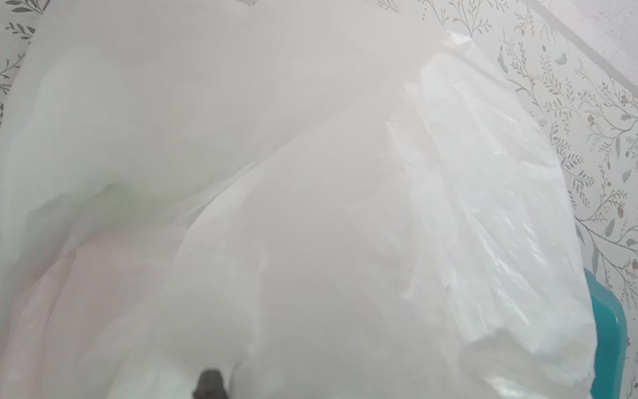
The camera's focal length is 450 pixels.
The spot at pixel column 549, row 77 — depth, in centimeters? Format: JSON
{"answer_cm": 58.7}
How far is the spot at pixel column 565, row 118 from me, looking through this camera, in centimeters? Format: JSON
{"answer_cm": 60.5}
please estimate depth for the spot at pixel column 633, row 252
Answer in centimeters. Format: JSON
{"answer_cm": 68.7}
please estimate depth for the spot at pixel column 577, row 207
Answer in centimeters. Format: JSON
{"answer_cm": 61.9}
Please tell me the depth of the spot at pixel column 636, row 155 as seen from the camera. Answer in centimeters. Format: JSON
{"answer_cm": 69.8}
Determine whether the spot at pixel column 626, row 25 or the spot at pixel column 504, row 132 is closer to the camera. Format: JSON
{"answer": "spot at pixel column 504, row 132"}
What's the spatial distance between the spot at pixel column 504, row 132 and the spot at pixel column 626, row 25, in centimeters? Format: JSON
{"answer_cm": 61.9}
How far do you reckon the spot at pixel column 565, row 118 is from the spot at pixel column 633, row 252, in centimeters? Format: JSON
{"answer_cm": 20.5}
